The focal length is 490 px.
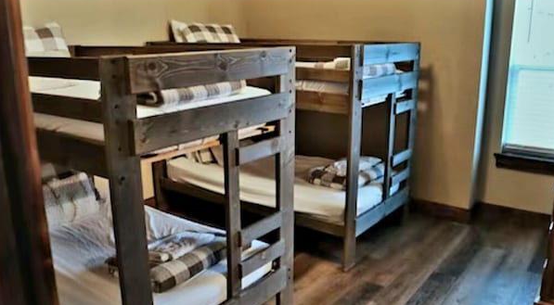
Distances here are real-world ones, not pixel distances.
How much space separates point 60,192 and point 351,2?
7.44 ft

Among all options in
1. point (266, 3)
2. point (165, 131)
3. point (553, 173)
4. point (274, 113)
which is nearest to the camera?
point (165, 131)

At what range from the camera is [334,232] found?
2.63m

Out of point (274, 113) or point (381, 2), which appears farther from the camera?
point (381, 2)

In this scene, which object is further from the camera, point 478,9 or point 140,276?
point 478,9

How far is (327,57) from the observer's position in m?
2.49

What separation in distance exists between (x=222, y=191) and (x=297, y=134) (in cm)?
98

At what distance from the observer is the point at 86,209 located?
2519 millimetres

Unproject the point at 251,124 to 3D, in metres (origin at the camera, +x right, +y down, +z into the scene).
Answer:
(-0.09, -0.10, 1.79)

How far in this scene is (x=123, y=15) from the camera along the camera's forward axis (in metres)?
3.10

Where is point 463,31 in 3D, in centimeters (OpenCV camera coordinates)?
(115, -74, 303)

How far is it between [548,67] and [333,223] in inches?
62.2

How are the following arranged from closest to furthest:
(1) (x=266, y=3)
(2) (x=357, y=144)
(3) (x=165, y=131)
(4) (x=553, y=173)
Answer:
1. (3) (x=165, y=131)
2. (2) (x=357, y=144)
3. (4) (x=553, y=173)
4. (1) (x=266, y=3)

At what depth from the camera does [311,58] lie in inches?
110

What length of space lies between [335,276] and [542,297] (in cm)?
96

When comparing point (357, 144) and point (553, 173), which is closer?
point (357, 144)

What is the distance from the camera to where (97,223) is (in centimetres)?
229

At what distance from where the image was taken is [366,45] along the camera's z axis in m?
2.47

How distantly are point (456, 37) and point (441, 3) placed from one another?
0.24 meters

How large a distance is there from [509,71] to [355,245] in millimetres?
1470

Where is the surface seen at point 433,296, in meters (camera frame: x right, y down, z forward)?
(0.75, 0.69, 2.35)

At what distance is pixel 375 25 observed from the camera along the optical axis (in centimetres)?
340

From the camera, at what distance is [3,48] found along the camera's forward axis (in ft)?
1.88
